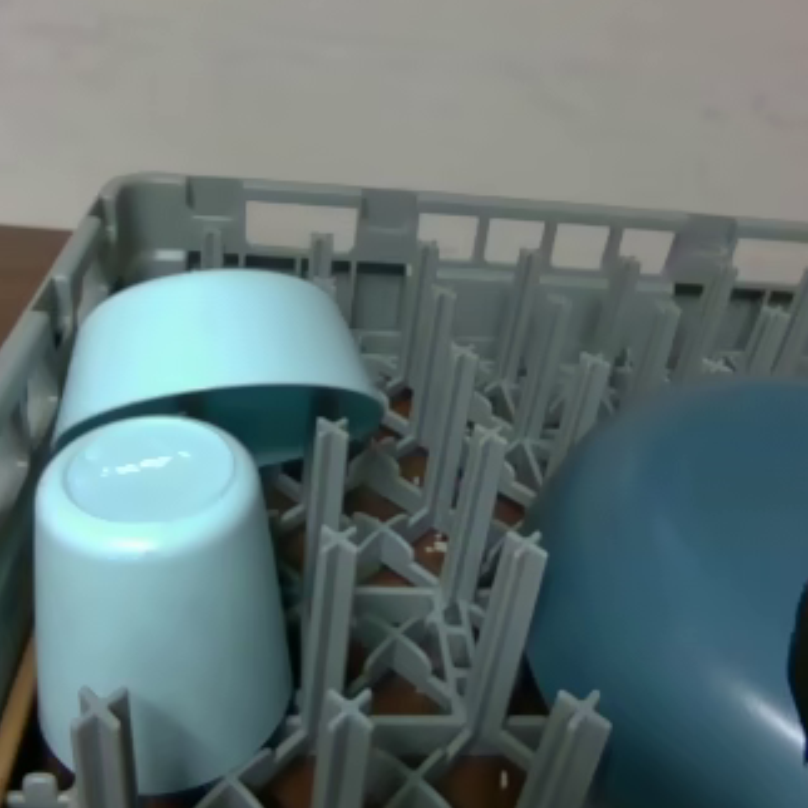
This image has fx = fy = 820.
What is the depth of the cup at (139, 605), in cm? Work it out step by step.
True size ≈ 6.3 cm
Endpoints: (35, 609), (278, 601)
Size in the image = √((278 − 35)² + (609 − 601)²) = 243 px
Depth = focal length × true size / size in the image = 820 × 6.3 / 243 = 21.3 cm
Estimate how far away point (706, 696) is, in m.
0.200
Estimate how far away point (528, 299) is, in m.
0.472
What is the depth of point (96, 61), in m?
0.549
